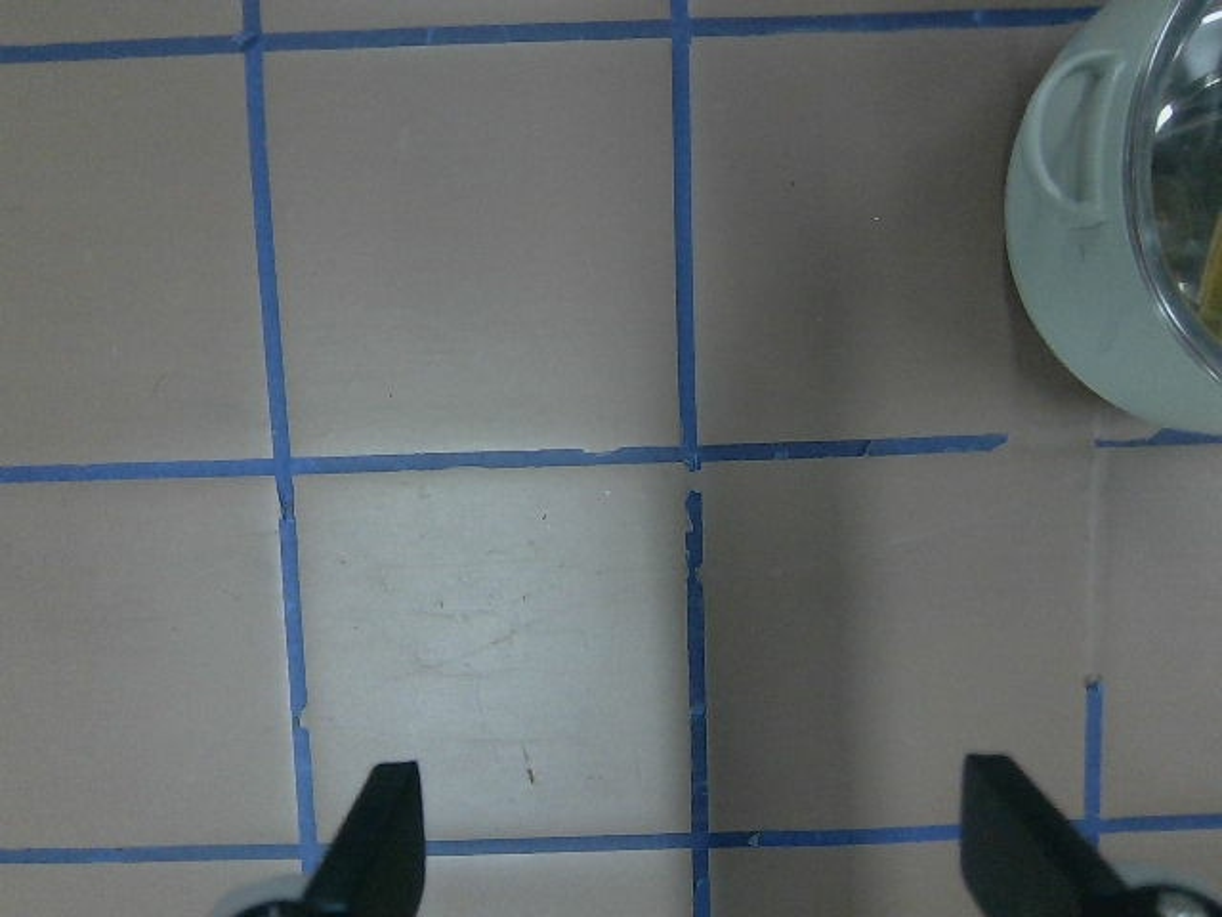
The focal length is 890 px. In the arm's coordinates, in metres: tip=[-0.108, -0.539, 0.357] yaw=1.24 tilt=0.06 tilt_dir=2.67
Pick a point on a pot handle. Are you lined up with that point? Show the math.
Pot handle: pixel (1079, 209)
Going straight down, the gripper lands at: (637, 523)
Gap right in the image ≈ 0.194 m
Gap up in the image ≈ 0.151 m
Image right, in the arm's axes = (cos(yaw), sin(yaw)) = (cos(1.24), sin(1.24)) = (0.325, 0.946)
Image up, in the arm's axes = (-sin(yaw), cos(yaw)) = (-0.946, 0.325)
Move = gap right × image right + gap up × image up = 0.194 × (0.325, 0.946) + 0.151 × (-0.946, 0.325) = (-0.080, 0.233) m
New position = tip + move = (-0.108, -0.539) + (-0.080, 0.233) = (-0.188, -0.306) m
Length of the move = √((-0.080)² + 0.233²) = 0.246 m
Lined up (within 0.02 m)? 0.246 ≥ 0.02, so no
